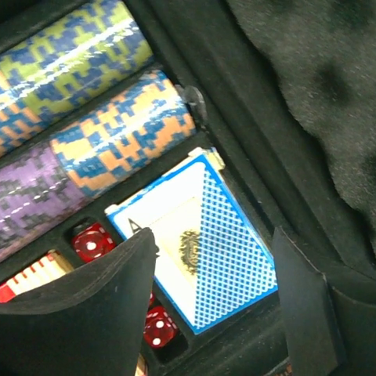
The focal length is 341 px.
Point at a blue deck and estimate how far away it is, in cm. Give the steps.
Location: (216, 211)
Endpoints: (155, 181), (237, 312)
Size in the image = √((237 − 155)² + (312 − 181)²) = 155 px
Physical size ≈ 9.0 cm
Depth = focal length × physical size ÷ size in the image = 341 × 9.0 ÷ 155 = 19.8 cm
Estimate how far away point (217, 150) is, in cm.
19.3
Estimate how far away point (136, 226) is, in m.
0.190
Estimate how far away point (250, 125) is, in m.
0.167
